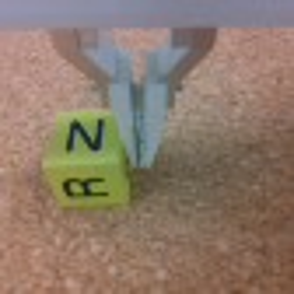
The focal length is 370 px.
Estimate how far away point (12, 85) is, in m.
0.253
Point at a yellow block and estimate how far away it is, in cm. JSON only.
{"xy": [85, 162], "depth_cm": 17.1}
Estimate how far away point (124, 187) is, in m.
0.186
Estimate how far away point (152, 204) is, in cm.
18.2
